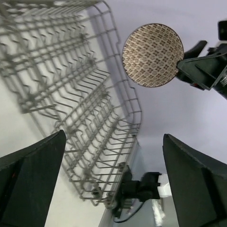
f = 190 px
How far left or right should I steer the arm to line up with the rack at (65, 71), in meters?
0.147 m to the left.

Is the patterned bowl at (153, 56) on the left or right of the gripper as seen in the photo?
Right.

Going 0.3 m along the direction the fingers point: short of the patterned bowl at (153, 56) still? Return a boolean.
False

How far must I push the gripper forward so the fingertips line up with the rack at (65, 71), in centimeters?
32.2 cm.

